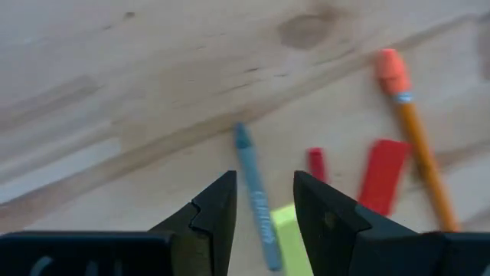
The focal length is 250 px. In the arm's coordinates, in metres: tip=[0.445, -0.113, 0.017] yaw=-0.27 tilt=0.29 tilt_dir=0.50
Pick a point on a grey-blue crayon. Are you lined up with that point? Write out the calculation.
Grey-blue crayon: at (256, 195)
Going straight down, the gripper lands at: (255, 168)
Gap right in the image ≈ 0.001 m
Gap up in the image ≈ -0.015 m
Image right, in the arm's axes = (cos(yaw), sin(yaw)) = (cos(-0.27), sin(-0.27)) = (0.964, -0.267)
Image up, in the arm's axes = (-sin(yaw), cos(yaw)) = (0.267, 0.964)
Move = gap right * image right + gap up * image up = 0.001 * (0.964, -0.267) + (-0.015) * (0.267, 0.964) = (-0.003, -0.015) m
Target = tip + move = (0.445, -0.113) + (-0.003, -0.015) = (0.442, -0.128) m
Distance to move = sqrt((-0.003)^2 + (-0.015)^2) = 0.015 m
Lined up (within 0.02 m)? 0.015 < 0.02, so yes
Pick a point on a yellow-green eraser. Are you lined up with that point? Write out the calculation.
Yellow-green eraser: at (289, 238)
Going straight down, the gripper lands at: (255, 168)
Gap right in the image ≈ 0.020 m
Gap up in the image ≈ -0.043 m
Image right, in the arm's axes = (cos(yaw), sin(yaw)) = (cos(-0.27), sin(-0.27)) = (0.964, -0.267)
Image up, in the arm's axes = (-sin(yaw), cos(yaw)) = (0.267, 0.964)
Move = gap right * image right + gap up * image up = 0.020 * (0.964, -0.267) + (-0.043) * (0.267, 0.964) = (0.008, -0.047) m
Target = tip + move = (0.445, -0.113) + (0.008, -0.047) = (0.453, -0.160) m
Distance to move = sqrt(0.008^2 + (-0.047)^2) = 0.048 m
Lined up (within 0.02 m)? 0.048 >= 0.02, so no
